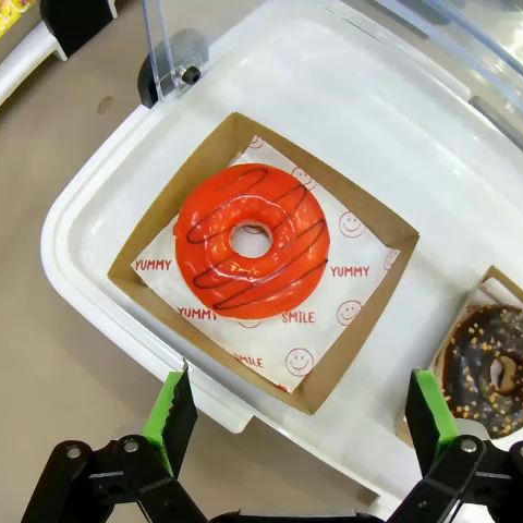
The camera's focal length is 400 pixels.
**Question:** Could you tell me the width of the brown cardboard box @ (231, 136), in inches? Tell me briefly.
**Answer:** Approximately 6 inches.

**Question:** Need depth of the brown cardboard box @ (231, 136) from the camera. [inches] Tell me briefly.
**Answer:** The camera is 9 inches from the brown cardboard box @ (231, 136).

